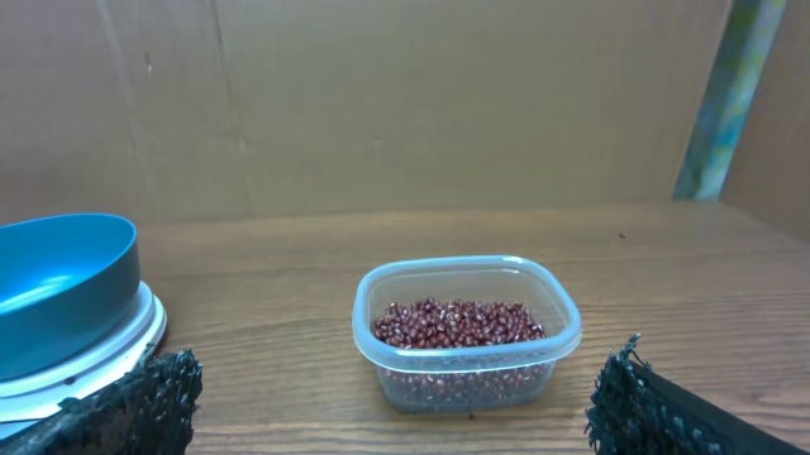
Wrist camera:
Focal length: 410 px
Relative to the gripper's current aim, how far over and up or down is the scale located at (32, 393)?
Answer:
Left 26.6 centimetres, down 16.0 centimetres.
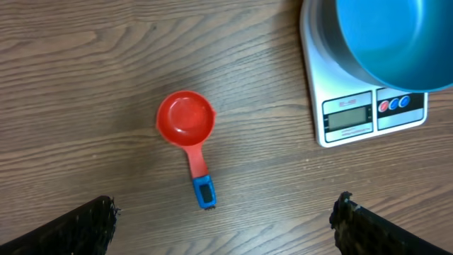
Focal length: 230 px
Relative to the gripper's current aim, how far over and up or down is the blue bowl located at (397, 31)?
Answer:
Right 19.9 centimetres, up 5.7 centimetres.
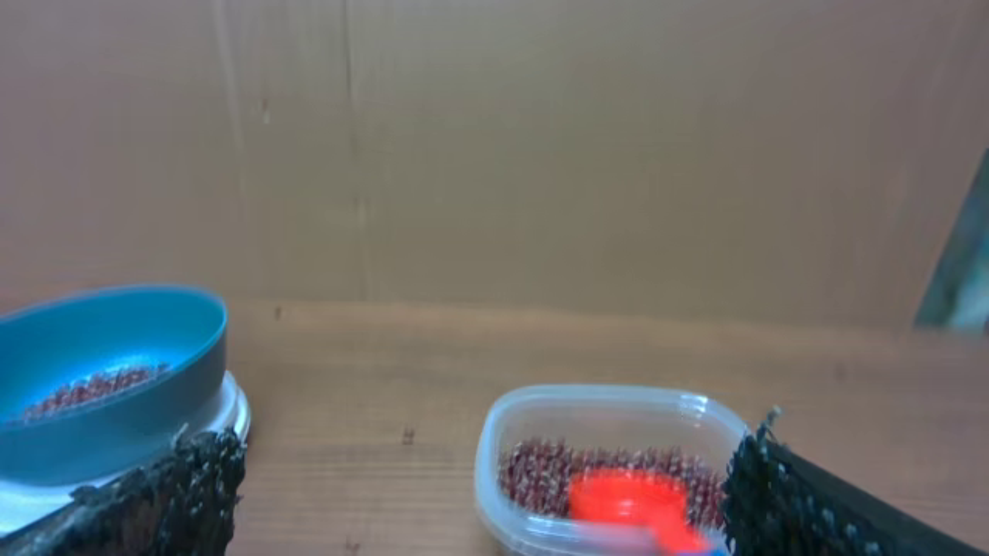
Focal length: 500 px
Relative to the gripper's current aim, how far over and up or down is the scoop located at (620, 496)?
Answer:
Right 7.3 centimetres, down 16.3 centimetres.
